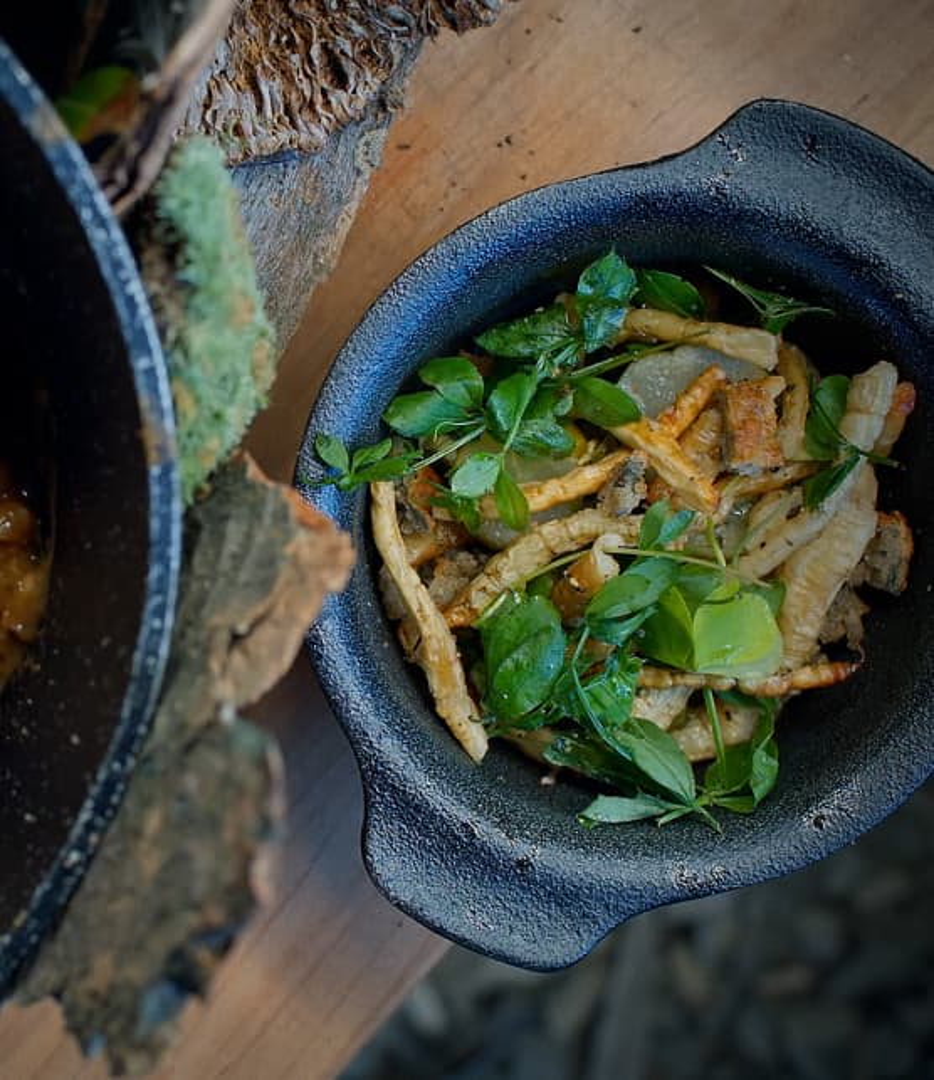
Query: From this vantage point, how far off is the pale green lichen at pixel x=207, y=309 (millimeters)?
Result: 384mm.
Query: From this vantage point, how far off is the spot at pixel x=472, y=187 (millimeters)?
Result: 534mm.
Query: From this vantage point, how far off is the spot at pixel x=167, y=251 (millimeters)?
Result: 388mm.
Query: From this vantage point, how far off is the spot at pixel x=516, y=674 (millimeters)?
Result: 476mm.
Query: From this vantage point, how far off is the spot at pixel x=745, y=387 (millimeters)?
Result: 492mm.
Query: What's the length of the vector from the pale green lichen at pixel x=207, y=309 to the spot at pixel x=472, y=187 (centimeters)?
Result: I get 16.7cm.
